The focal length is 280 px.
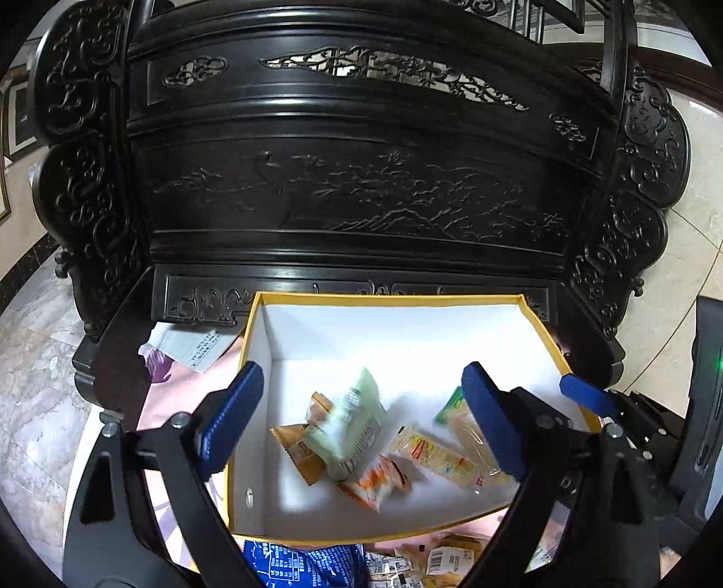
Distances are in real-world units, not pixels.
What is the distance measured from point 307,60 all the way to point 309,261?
224 millimetres

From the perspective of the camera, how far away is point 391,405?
1.022 feet

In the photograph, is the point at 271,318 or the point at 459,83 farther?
the point at 271,318

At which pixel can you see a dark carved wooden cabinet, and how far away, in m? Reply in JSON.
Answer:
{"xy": [362, 181], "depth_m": 0.275}

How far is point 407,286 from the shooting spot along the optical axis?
34.8cm

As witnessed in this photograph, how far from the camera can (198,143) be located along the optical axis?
22.4 centimetres

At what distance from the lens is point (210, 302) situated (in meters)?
0.310

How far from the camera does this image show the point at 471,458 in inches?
9.67

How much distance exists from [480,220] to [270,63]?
0.959 ft

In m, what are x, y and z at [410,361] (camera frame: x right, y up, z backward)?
(0.067, -0.100, -0.359)

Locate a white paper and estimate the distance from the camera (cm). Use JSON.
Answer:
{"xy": [190, 348], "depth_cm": 33.0}

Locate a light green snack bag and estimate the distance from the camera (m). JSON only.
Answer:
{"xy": [357, 419], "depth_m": 0.246}

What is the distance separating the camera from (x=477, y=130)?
24.4cm

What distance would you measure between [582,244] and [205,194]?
0.521 meters

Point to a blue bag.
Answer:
(298, 563)

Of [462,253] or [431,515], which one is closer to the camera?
[431,515]

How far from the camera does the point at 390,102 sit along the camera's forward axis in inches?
8.83

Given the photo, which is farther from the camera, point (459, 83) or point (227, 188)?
point (227, 188)

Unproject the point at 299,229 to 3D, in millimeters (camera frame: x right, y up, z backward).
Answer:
(-69, 64, -303)

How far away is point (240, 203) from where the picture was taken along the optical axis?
275 millimetres

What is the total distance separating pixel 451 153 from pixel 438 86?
0.075m
